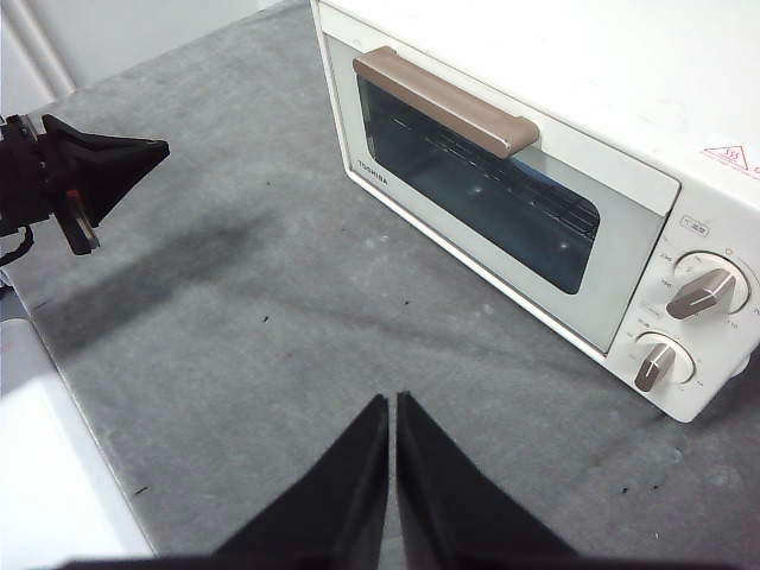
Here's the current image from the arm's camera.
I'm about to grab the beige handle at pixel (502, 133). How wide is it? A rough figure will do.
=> The real-world width of the beige handle at pixel (502, 133) is close to 2 centimeters.
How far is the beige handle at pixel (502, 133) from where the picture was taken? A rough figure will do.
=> Seen from the camera, the beige handle at pixel (502, 133) lies at a depth of 29 centimeters.
